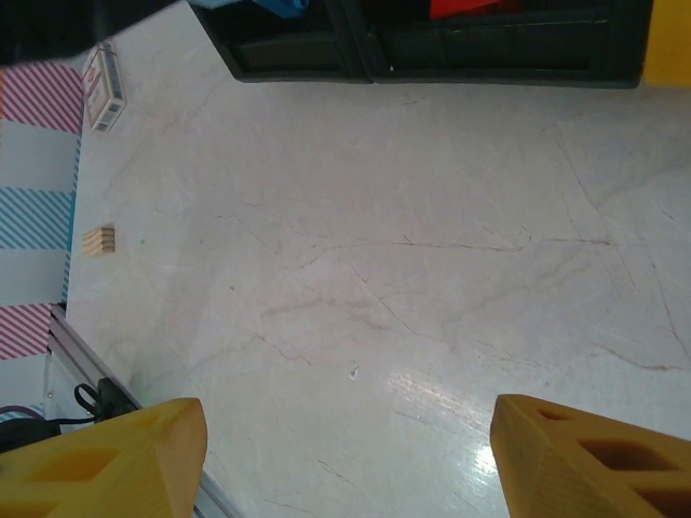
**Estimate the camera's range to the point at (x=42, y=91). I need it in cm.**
56.6

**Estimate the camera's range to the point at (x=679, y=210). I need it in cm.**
16.4

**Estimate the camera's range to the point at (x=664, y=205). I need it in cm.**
16.7

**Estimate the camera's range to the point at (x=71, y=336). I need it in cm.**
59.9

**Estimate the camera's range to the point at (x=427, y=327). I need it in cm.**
23.6

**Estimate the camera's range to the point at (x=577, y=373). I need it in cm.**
18.8

